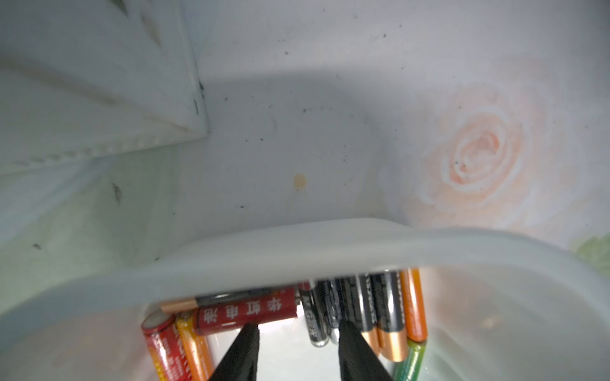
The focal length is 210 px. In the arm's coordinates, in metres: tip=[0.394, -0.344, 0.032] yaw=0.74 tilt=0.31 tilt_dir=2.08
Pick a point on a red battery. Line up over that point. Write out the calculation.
Red battery: pixel (244, 313)
Where the gripper would land: (298, 315)
Error right in the picture ≈ -0.025 m
Error up in the picture ≈ 0.002 m
Picture right, in the arm's axes = (cos(yaw), sin(yaw)) = (cos(0.74), sin(0.74)) = (0.738, 0.674)
Picture up, in the arm's axes = (-sin(yaw), cos(yaw)) = (-0.674, 0.738)
Move = error right × picture right + error up × picture up = -0.025 × (0.738, 0.674) + 0.002 × (-0.674, 0.738) = (-0.020, -0.015) m
Target = tip + move = (0.394, -0.344) + (-0.020, -0.015) = (0.374, -0.359) m
Distance to move = √((-0.020)² + (-0.015)²) = 0.025 m
Lined up before the move (within 0.02 m)? 0.025 ≥ 0.02, so no
